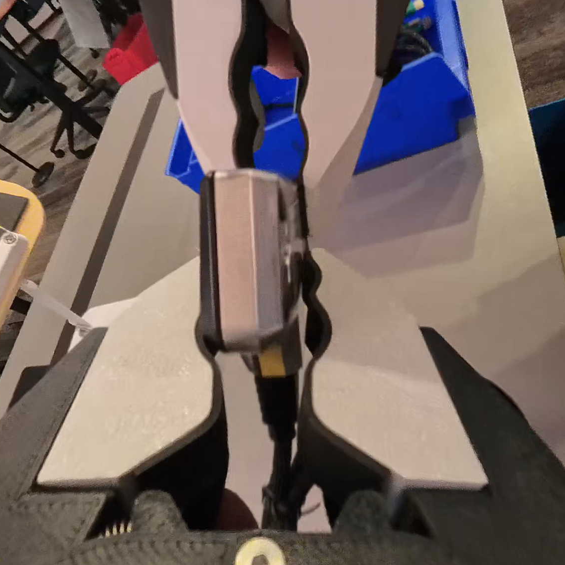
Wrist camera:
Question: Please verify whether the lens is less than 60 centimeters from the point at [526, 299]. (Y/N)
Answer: Y.

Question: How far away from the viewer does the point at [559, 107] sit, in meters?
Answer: 0.837

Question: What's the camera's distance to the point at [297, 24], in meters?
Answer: 0.130

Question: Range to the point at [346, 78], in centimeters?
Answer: 12.9

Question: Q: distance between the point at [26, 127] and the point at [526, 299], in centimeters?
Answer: 507.4

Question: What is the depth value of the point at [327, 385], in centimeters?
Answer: 7.8

